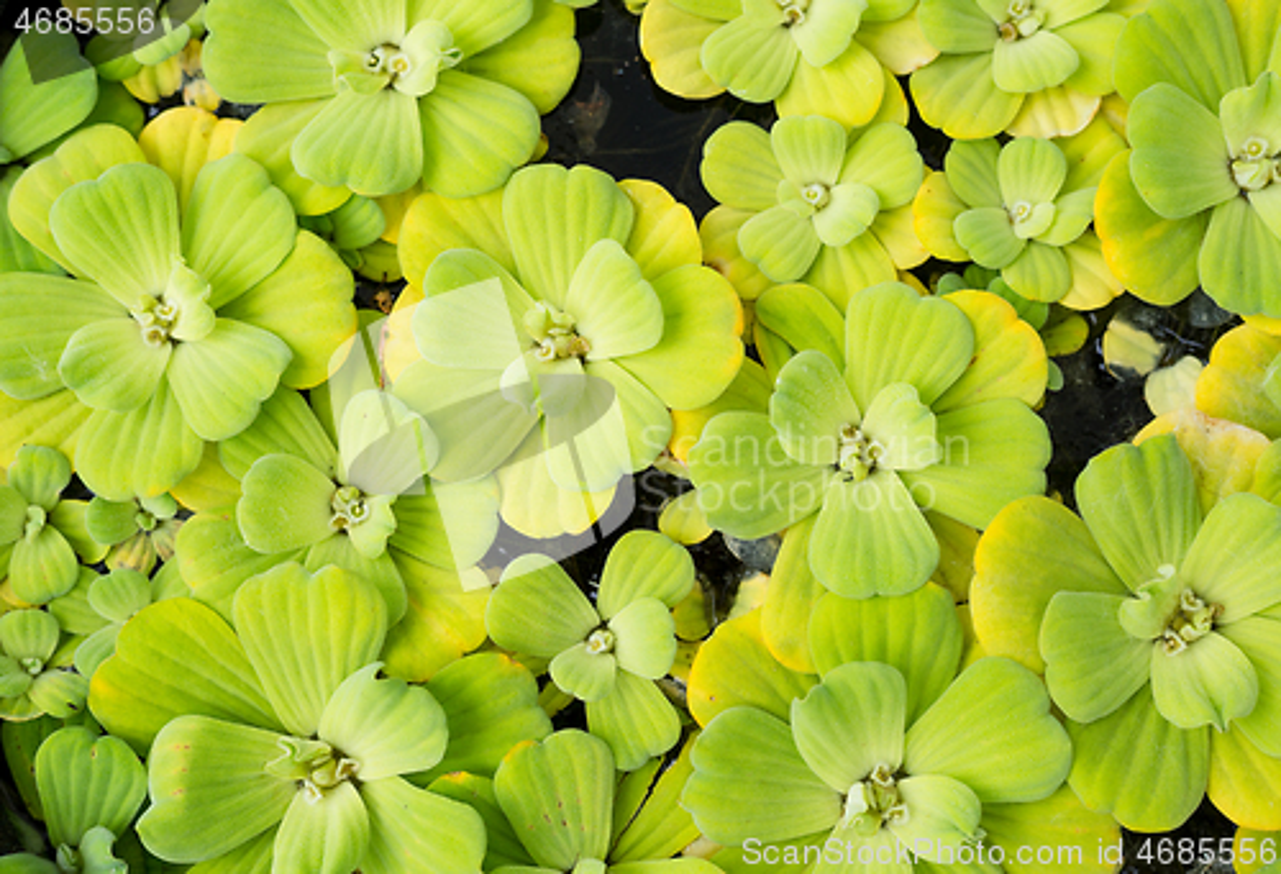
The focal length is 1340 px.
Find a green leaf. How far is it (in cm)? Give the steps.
Pixel: (175, 675)
Edge pixels: (93, 683), (249, 667)
Size in the image = sqrt((249 - 93)^2 + (683 - 667)^2) = 157 px
Actual size ≈ 4.7 cm
Distance from the camera = focal length * actual size / size in the image = 1340 * 4.7 / 157 = 40.1 cm
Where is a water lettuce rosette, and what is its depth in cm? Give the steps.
Pixel: (885, 437)
Edge pixels: (721, 529), (1041, 349)
Size in the image = sqrt((1041 - 721)^2 + (529 - 349)^2) = 367 px
Actual size ≈ 11.2 cm
Distance from the camera = focal length * actual size / size in the image = 1340 * 11.2 / 367 = 40.9 cm
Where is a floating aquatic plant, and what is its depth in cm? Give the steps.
Pixel: (283, 734)
Edge pixels: (119, 642), (482, 847)
Size in the image = sqrt((482 - 119)^2 + (847 - 642)^2) = 417 px
Actual size ≈ 12.4 cm
Distance from the camera = focal length * actual size / size in the image = 1340 * 12.4 / 417 = 39.8 cm
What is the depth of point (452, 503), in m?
0.413
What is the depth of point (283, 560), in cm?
41.3
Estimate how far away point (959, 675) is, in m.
0.407
